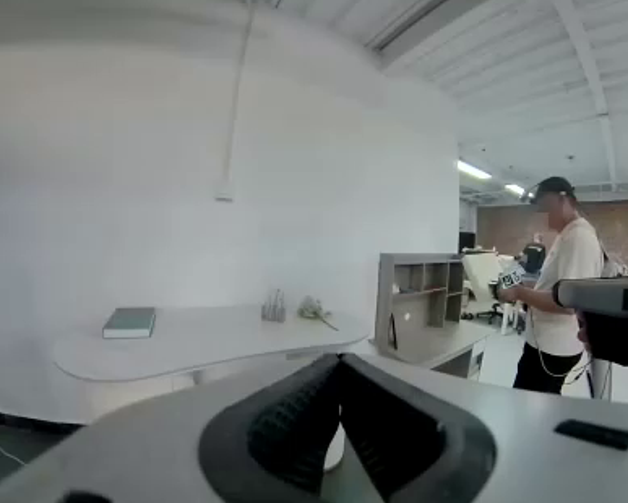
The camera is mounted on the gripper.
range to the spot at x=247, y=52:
1.17 metres.
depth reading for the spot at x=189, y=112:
1.08 metres.
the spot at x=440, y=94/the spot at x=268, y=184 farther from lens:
The spot at x=440, y=94.
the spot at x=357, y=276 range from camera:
1.57 metres.
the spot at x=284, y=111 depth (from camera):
1.30 metres.
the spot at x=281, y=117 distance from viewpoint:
1.29 metres.
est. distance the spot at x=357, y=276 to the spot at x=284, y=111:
1.12 metres.
